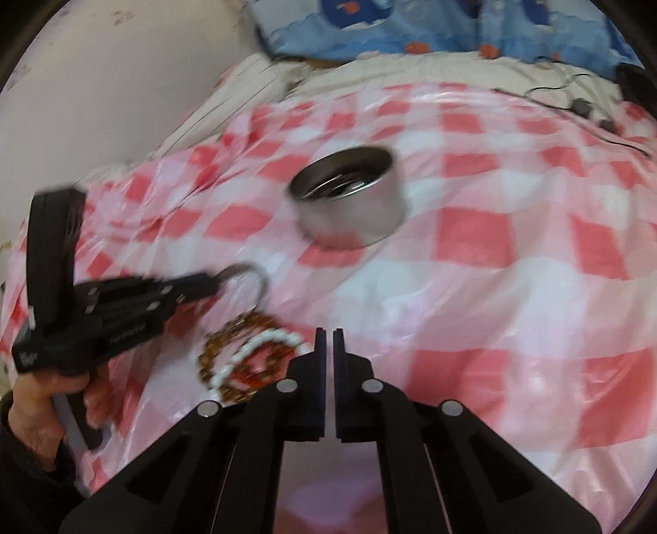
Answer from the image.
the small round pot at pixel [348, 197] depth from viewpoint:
0.168m
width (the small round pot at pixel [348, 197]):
0.086m
